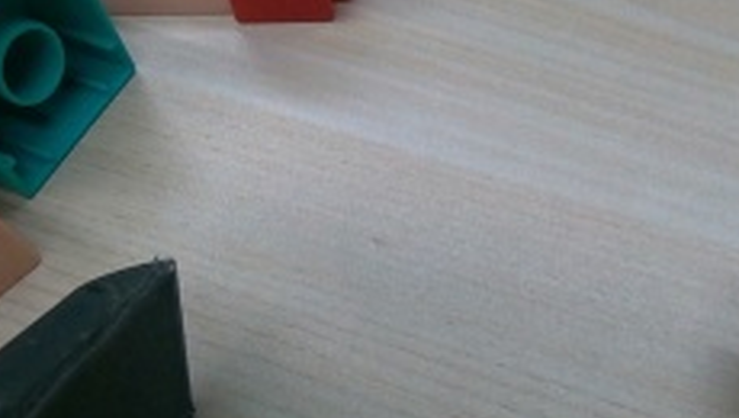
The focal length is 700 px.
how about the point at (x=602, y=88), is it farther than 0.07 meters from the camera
Yes.

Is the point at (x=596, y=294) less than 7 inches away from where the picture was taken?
Yes.

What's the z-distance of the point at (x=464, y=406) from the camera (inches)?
Approx. 3.9 inches.

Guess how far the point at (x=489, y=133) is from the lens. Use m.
Approx. 0.123 meters.

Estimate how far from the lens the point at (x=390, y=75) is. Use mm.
Approx. 132 millimeters.

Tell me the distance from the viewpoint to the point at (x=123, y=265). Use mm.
Approx. 116 millimeters.

